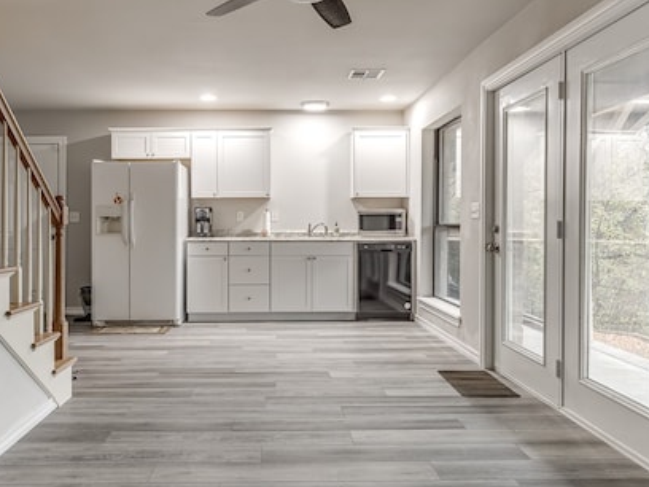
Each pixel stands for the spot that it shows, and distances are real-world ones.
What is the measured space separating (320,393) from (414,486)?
50.6 inches

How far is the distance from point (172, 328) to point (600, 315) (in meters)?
4.19

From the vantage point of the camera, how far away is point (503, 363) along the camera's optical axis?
4026mm

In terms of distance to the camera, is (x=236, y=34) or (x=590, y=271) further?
(x=236, y=34)

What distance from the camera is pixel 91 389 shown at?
11.8 ft

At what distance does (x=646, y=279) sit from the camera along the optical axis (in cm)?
251

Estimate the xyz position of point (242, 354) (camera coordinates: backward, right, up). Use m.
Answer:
(-4.61, -0.67, -0.90)

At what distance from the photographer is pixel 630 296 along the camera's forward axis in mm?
2621

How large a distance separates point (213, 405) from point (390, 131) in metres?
4.18

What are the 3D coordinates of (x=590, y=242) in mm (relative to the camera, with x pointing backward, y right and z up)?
(-2905, 1363, 7)

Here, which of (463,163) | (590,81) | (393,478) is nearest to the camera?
(393,478)

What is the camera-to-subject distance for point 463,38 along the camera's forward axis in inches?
163

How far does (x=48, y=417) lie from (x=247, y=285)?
3.21m

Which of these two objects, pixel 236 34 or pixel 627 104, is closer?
pixel 627 104

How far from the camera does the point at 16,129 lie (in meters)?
2.88

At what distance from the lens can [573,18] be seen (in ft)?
9.74

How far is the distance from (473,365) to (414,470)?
1985 mm

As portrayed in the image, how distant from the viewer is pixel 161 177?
5825 mm

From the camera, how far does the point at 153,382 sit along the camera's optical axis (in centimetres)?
374

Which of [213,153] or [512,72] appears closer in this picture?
[512,72]

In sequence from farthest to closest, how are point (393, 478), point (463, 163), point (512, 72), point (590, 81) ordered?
point (463, 163)
point (512, 72)
point (590, 81)
point (393, 478)

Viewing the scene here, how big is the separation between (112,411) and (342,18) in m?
2.51

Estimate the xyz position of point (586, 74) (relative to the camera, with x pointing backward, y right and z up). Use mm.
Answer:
(-2887, 1343, 873)
